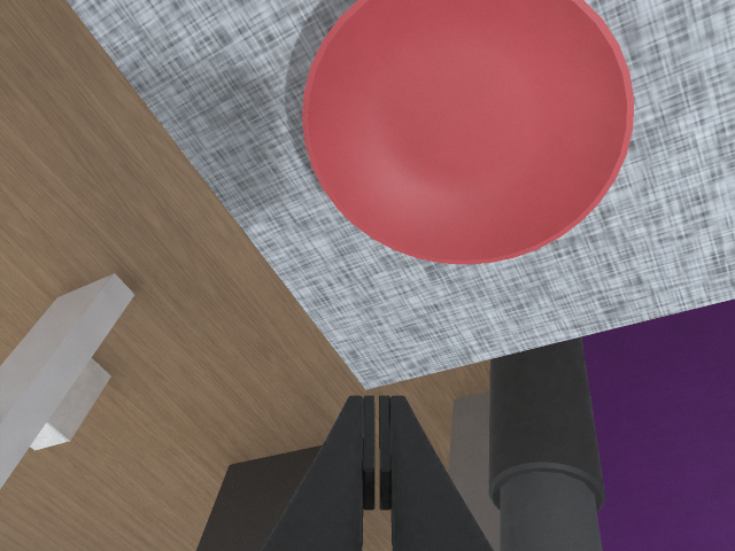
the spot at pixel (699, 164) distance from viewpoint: 318 millimetres
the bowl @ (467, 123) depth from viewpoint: 320 millimetres
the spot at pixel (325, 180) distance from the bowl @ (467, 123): 80 millimetres
